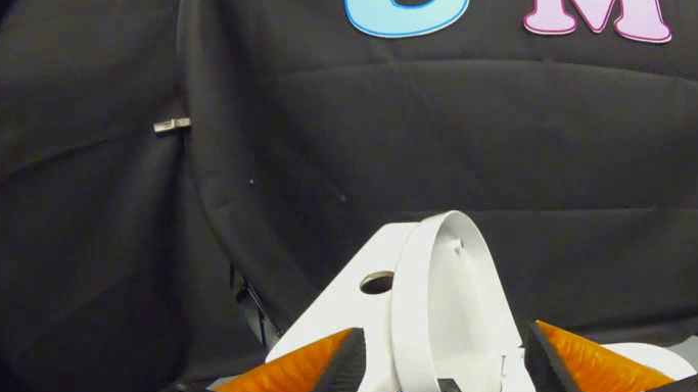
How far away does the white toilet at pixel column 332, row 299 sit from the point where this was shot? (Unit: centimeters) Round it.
I'd estimate 37 cm.
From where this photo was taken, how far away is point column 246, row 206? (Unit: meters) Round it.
Point column 246, row 206 sits about 0.94 m away.
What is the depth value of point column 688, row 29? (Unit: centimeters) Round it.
35 cm or so.
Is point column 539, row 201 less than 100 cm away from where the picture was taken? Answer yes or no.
Yes
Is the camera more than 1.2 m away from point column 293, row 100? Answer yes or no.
No
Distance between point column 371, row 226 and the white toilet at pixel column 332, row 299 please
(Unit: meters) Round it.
0.50 m or so.
